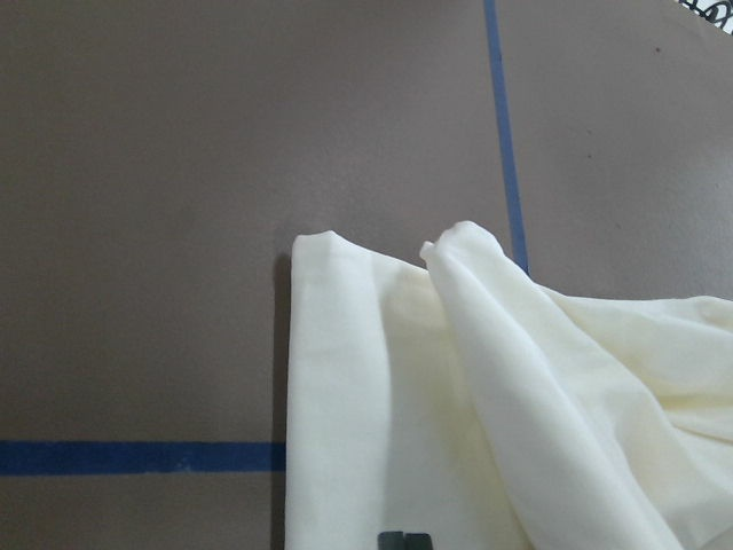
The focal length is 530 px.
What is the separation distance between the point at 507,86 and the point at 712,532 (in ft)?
0.87

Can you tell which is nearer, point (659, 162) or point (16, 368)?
point (16, 368)

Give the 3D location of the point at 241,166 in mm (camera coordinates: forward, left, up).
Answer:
(224, 53, 47)

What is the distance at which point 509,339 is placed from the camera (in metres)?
0.22

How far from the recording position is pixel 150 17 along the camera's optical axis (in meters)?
0.23

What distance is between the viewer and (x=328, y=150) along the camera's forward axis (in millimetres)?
248

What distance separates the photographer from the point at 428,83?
0.972 ft

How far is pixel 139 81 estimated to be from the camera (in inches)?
8.44

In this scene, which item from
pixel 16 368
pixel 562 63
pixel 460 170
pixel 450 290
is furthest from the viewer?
pixel 562 63

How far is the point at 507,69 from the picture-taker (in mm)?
335

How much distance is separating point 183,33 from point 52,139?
7.7 cm

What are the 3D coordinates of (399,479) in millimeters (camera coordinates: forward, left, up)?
(206, -12, -78)

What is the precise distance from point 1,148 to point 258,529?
158 mm

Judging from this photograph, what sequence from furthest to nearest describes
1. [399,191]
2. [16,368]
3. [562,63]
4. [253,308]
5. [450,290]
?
1. [562,63]
2. [399,191]
3. [450,290]
4. [253,308]
5. [16,368]

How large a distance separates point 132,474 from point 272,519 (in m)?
0.05

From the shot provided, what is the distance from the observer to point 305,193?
23.5 cm

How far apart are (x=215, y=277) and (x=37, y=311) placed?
0.06 meters

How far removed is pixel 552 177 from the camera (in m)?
0.32

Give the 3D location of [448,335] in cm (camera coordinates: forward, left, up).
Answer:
(23.2, -3.5, -2.5)

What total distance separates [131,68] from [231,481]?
0.543 ft

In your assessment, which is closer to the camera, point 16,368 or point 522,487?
point 16,368

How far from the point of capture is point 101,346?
0.18 meters
